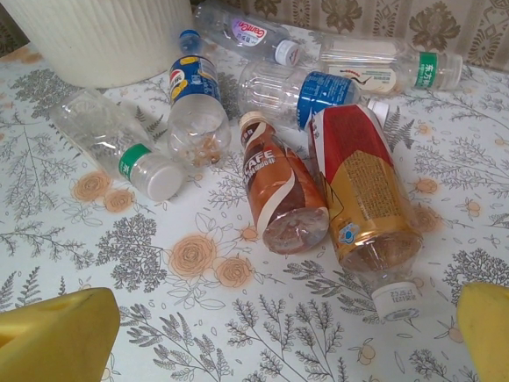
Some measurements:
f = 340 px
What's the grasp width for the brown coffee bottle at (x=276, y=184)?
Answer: Roughly 5.3 centimetres.
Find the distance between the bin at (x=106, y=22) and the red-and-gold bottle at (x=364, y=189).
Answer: Roughly 35.7 centimetres.
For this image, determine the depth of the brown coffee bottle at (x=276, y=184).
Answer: Roughly 26.8 centimetres.
